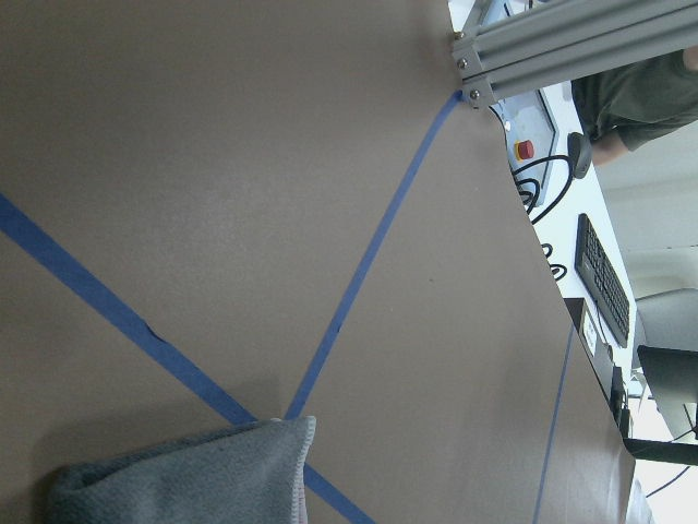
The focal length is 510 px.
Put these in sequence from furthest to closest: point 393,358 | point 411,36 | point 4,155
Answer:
point 411,36 → point 393,358 → point 4,155

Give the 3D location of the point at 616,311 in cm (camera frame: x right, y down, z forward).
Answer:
(64.8, 11.5, 122.4)

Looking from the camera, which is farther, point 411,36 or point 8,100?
point 411,36

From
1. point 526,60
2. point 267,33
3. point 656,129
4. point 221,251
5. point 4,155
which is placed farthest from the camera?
point 656,129

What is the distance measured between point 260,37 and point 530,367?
0.449 metres

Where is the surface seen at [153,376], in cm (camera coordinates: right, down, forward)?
(-8.7, 5.0, 22.6)

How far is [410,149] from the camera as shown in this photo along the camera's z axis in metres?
0.405

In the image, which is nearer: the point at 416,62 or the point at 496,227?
the point at 416,62

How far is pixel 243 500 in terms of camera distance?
24.1 centimetres

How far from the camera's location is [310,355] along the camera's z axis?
0.991 ft

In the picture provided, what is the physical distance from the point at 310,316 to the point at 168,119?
134 millimetres

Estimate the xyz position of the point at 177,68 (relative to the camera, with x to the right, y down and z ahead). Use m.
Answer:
(-0.083, -0.095, 0.246)

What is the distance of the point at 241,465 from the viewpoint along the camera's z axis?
240 mm

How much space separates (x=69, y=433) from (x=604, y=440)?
2.583 feet

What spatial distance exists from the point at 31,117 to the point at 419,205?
0.280 meters

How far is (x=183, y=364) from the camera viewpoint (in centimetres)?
23.8

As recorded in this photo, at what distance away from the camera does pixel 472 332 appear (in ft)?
1.524

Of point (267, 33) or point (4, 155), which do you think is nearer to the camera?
point (4, 155)

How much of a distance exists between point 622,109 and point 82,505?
151.1cm

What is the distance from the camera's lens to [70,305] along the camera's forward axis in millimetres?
201

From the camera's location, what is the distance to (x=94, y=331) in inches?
8.17

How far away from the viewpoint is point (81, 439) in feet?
0.660

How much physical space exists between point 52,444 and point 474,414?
1.164 ft
